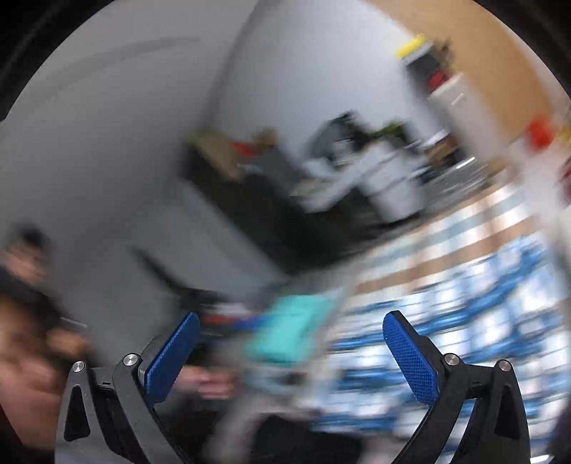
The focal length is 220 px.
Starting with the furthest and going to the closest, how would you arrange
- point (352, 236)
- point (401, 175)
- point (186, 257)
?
point (186, 257) > point (352, 236) > point (401, 175)

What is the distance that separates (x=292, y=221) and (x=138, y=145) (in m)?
1.932

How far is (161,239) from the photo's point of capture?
3.033 meters

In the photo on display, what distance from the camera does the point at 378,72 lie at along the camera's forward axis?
135.4 cm

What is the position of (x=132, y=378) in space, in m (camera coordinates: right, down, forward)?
(-0.054, 0.046, 0.052)

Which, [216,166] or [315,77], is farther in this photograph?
[216,166]

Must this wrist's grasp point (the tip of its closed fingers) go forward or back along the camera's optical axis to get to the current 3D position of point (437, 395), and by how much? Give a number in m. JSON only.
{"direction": "back", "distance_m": 0.082}

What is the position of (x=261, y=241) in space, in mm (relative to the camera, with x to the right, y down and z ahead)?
(-350, -64, 2892)

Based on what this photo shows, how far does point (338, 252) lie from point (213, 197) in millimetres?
1823

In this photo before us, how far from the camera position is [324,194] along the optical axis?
1840 mm

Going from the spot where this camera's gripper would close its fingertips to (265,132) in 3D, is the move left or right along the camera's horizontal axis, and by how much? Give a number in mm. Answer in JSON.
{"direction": "left", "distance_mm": 248}

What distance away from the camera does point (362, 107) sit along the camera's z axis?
1658 millimetres

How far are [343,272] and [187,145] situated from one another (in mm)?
2486

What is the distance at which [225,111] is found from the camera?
2323 mm

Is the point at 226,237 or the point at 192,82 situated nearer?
the point at 192,82

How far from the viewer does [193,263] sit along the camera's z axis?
3.181 metres

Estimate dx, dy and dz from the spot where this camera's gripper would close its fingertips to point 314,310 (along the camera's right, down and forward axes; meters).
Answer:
(0.095, 0.195, 0.633)

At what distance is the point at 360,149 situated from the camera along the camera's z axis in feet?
5.105

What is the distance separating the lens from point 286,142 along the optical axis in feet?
7.484

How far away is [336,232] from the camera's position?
85.68 inches

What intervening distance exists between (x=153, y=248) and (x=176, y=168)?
1.259 metres

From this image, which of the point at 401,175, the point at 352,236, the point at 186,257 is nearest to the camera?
the point at 401,175

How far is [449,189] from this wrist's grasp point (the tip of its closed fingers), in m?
1.382

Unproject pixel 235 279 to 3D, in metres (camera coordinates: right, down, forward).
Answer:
(-0.826, 0.531, 3.414)

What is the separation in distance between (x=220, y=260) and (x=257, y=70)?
2732 mm

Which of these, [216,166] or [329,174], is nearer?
[329,174]

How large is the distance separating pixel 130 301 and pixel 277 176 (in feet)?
8.939
